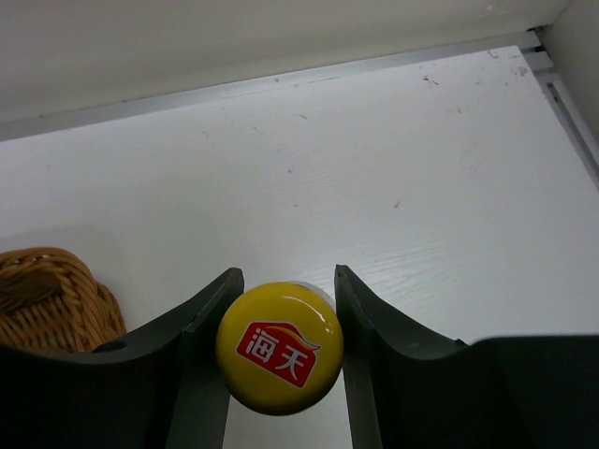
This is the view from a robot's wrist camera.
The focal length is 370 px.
the surface at <434, 102> distance from lens - 357 mm.
the surface at <232, 388> distance from the surface at <547, 89> - 438 mm.
the surface at <232, 388> depth - 91 mm.
the surface at <185, 36> to the surface at <567, 15> straight line - 384 mm.
the surface at <207, 94> range from camera - 349 mm.
